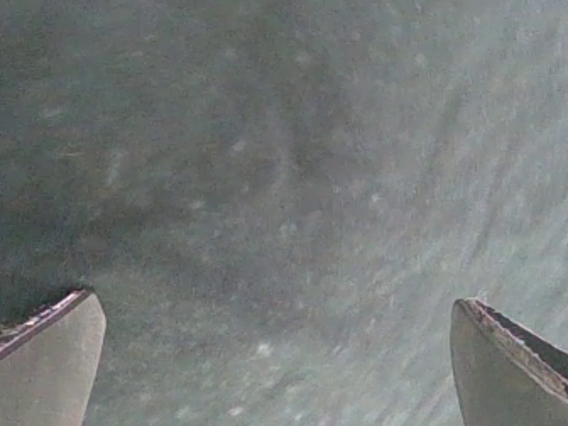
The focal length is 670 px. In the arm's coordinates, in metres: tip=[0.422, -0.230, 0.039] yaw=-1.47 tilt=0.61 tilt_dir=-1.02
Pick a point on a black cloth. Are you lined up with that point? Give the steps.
Black cloth: pixel (284, 83)
Going straight down, the gripper lands at: (224, 254)
Gap right in the image ≈ 0.017 m
Gap up in the image ≈ 0.042 m
Image right, in the arm's axes = (cos(yaw), sin(yaw)) = (cos(-1.47), sin(-1.47)) = (0.101, -0.995)
Image up, in the arm's axes = (-sin(yaw), cos(yaw)) = (0.995, 0.101)
Move = gap right × image right + gap up × image up = 0.017 × (0.101, -0.995) + 0.042 × (0.995, 0.101) = (0.044, -0.013) m
New position = tip + move = (0.422, -0.230) + (0.044, -0.013) = (0.466, -0.243) m
Distance to move = √(0.044² + (-0.013)²) = 0.046 m
Lined up (within 0.02 m)? 0.046 ≥ 0.02, so no
